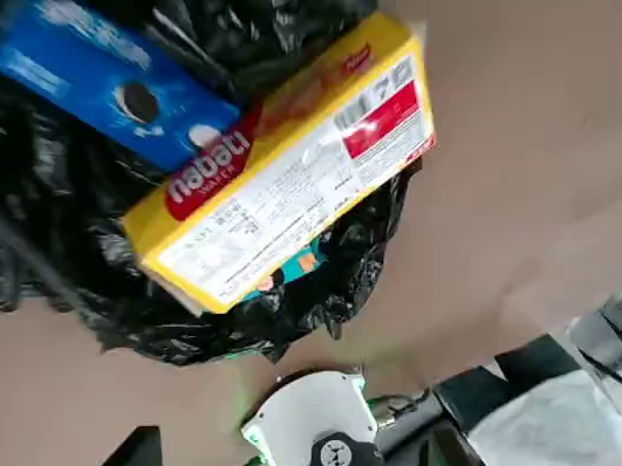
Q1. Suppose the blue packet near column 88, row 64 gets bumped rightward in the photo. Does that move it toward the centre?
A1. Yes

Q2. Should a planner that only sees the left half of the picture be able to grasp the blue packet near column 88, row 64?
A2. Yes

